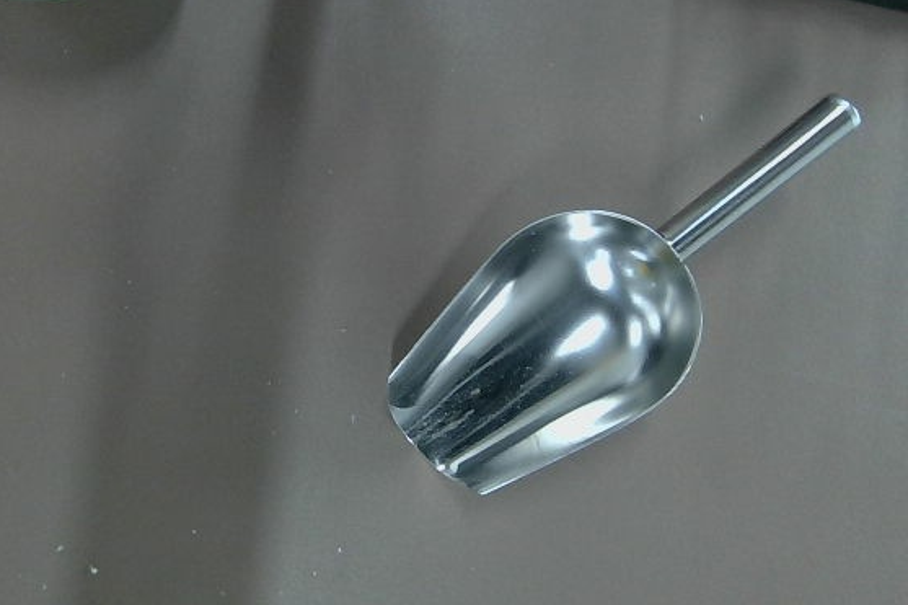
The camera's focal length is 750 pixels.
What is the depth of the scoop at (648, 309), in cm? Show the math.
True size: about 8.1 cm
Endpoints: (596, 211), (684, 376)
Apparent size = sqrt((684 - 596)^2 + (376 - 211)^2) = 187 px
Depth = focal length * true size / apparent size = 750 * 8.1 / 187 = 32.5 cm
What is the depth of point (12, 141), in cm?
36.2
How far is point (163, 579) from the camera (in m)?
0.36
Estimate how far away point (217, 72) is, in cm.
36.4
